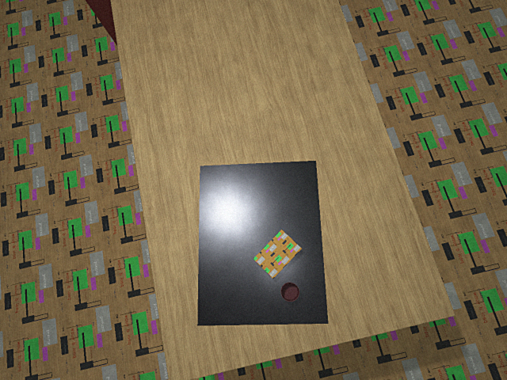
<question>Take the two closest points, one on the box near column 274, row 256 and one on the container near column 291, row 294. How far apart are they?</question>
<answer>4 cm.</answer>
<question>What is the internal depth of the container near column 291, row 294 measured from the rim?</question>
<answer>5 cm.</answer>
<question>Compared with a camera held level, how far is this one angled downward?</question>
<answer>75°.</answer>
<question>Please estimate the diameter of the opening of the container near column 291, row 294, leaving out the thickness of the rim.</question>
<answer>6 cm.</answer>
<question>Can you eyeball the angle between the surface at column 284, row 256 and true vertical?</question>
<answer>90°.</answer>
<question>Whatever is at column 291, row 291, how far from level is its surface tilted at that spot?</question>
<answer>1°.</answer>
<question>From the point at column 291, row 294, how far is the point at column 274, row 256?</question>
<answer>14 cm.</answer>
